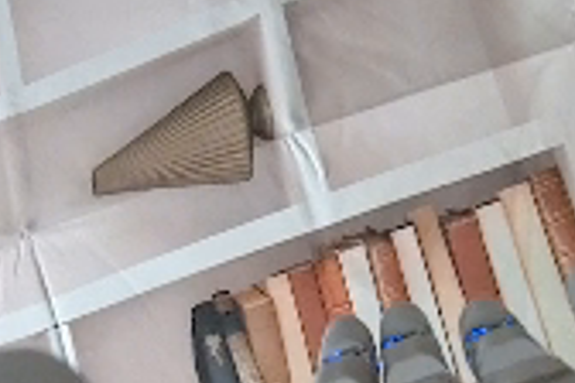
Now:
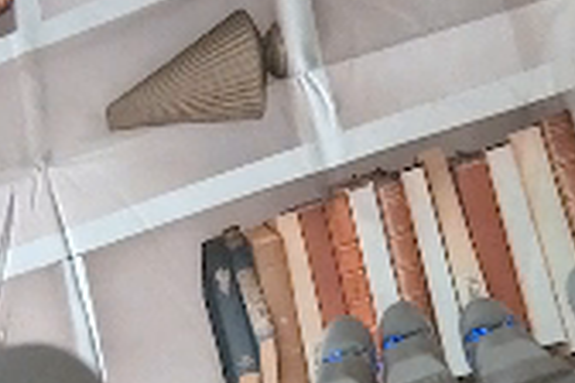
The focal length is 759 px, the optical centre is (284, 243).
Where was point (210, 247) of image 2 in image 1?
[199, 312]
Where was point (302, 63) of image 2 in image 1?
[289, 124]
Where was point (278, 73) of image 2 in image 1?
[265, 134]
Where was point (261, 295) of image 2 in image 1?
[253, 361]
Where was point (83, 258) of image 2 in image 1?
[70, 326]
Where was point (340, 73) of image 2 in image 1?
[328, 133]
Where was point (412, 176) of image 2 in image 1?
[403, 235]
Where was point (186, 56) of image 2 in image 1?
[173, 118]
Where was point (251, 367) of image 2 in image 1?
out of view
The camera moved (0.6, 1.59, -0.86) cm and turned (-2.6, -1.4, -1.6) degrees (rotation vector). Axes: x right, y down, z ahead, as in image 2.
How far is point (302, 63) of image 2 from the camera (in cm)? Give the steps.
Match in image 1: (289, 124)
Lens distortion: small, but non-square pixels can throw off triangulation
Depth ≈ 50.2 cm
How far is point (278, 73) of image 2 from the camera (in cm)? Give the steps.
Match in image 1: (265, 134)
Lens distortion: small, but non-square pixels can throw off triangulation
Depth ≈ 50.6 cm
